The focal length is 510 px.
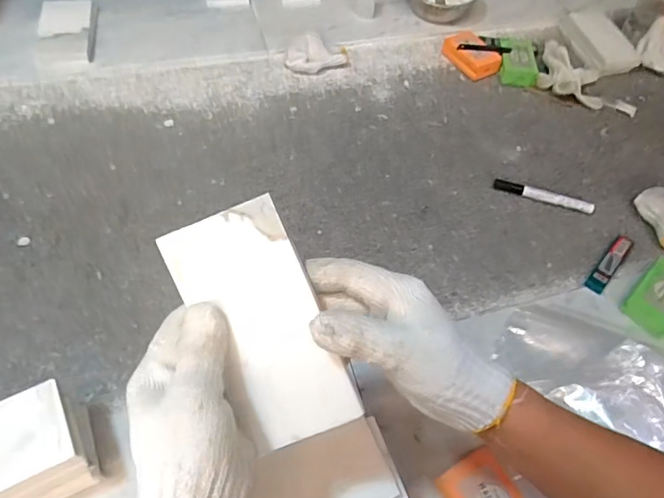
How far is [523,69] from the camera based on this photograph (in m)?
0.865

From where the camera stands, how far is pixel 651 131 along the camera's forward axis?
2.680 ft

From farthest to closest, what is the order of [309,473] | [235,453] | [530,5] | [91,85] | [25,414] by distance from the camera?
[530,5] → [91,85] → [25,414] → [309,473] → [235,453]

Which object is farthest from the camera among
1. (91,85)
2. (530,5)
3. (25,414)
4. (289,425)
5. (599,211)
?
(530,5)

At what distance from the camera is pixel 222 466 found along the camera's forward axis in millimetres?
278

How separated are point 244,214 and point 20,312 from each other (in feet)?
1.419

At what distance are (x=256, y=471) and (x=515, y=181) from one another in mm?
548

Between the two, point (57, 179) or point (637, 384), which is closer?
point (637, 384)

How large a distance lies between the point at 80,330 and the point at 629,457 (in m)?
0.551

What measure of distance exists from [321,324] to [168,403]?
0.091 m

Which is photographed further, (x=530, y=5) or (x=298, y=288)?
(x=530, y=5)

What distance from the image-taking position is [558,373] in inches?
20.82

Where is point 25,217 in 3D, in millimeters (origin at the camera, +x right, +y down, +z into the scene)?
(-388, -41, 684)

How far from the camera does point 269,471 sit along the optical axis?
410 mm

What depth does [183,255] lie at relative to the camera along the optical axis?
0.315m

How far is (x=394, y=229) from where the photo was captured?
688 mm

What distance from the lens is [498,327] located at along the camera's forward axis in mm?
591

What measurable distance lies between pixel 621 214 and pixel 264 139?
1.772 ft

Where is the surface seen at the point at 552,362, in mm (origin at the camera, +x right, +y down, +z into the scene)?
(243, 126, 539)

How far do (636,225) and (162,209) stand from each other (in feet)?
2.177

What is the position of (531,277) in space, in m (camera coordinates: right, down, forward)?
(0.263, 0.038, 0.646)

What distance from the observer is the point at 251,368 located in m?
0.320

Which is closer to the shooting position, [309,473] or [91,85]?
[309,473]
